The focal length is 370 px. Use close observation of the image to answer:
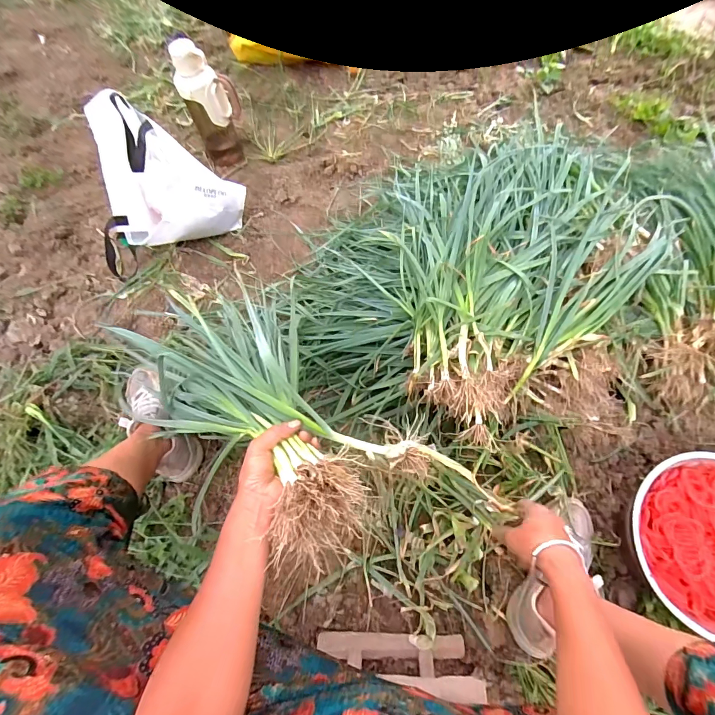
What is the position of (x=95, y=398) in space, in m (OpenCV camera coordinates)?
(-0.578, 0.089, 0.824)

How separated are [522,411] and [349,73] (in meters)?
1.309

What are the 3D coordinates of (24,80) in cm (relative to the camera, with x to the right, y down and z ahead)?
(-119.1, -99.1, 134.0)

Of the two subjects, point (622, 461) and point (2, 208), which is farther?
point (2, 208)

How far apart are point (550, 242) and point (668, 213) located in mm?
347

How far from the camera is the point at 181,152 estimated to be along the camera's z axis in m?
0.804

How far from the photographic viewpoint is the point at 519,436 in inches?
28.85

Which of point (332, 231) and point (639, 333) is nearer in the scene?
point (639, 333)

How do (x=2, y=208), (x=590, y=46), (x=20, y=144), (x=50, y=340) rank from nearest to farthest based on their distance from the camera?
(x=50, y=340)
(x=2, y=208)
(x=20, y=144)
(x=590, y=46)

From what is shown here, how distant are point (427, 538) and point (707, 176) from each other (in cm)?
95.6

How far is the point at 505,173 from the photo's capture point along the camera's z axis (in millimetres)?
741

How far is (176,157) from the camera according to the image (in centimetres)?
79.8

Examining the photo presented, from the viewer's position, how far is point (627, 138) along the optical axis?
109.7cm

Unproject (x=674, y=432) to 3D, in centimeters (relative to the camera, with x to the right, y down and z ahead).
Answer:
(63.8, 15.0, 75.3)

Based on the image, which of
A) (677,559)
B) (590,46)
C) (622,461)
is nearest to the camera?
(677,559)

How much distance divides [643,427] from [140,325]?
1137 mm

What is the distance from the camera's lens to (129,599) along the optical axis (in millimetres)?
352

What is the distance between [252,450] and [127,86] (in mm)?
1479

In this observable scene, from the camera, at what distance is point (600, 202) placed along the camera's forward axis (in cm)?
73.1

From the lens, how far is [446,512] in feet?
2.197

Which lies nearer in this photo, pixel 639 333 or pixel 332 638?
pixel 332 638

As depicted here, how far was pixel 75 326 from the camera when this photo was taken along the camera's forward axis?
913 mm

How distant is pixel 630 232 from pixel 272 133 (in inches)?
40.99
